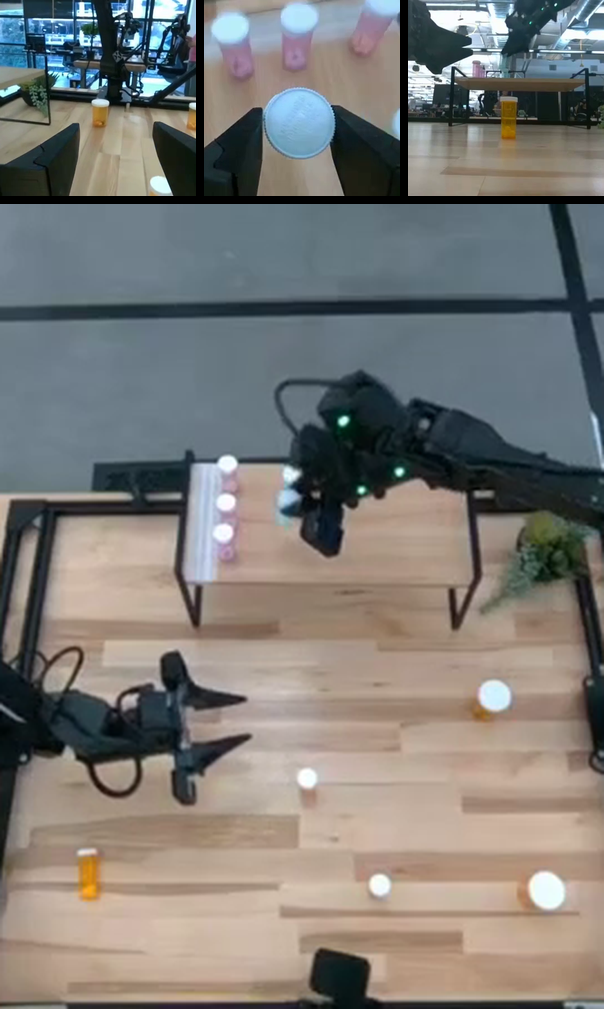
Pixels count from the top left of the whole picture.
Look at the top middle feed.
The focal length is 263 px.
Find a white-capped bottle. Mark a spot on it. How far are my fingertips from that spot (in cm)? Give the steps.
Where the fingertips would meet: at (296, 118), depth ≈ 10.9 cm
White-capped bottle: at (299, 123), depth ≈ 9.3 cm
Forward = object depth − fingertip depth = 9.3 − 10.9 = -1.6 cm
Right of the fingertips ≈ 0.0 cm
Down from the fingertips ≈ -0.1 cm
Total distance = √(forward² + right² + down²) = √((-1.6)² + 0.0² + (-0.1)²) = 1.6 cm
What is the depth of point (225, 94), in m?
0.22
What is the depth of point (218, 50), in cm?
24.4
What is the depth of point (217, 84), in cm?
22.9
